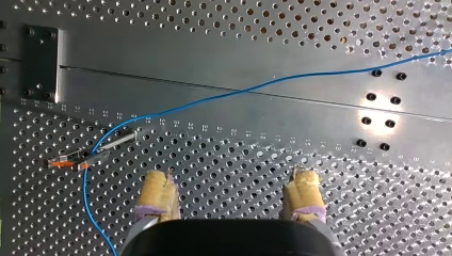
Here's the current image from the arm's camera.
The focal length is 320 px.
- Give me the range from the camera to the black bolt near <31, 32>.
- approx. 42.7 centimeters
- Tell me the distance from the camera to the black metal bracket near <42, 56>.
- approx. 43.4 centimeters
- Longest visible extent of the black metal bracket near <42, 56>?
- approx. 9.8 centimeters
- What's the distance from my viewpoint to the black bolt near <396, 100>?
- approx. 40.6 centimeters
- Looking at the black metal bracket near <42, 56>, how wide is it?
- approx. 5.1 centimeters
